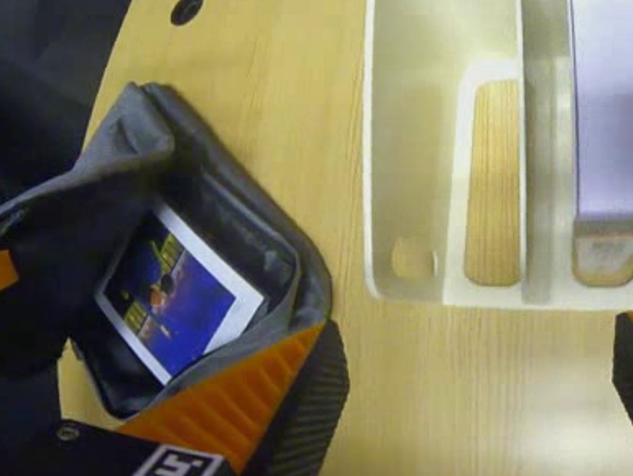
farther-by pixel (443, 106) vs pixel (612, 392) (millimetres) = 54
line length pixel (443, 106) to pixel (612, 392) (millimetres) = 267
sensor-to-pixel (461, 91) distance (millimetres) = 391
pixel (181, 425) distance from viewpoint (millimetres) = 109
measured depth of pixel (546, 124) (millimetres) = 357
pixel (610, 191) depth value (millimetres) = 133
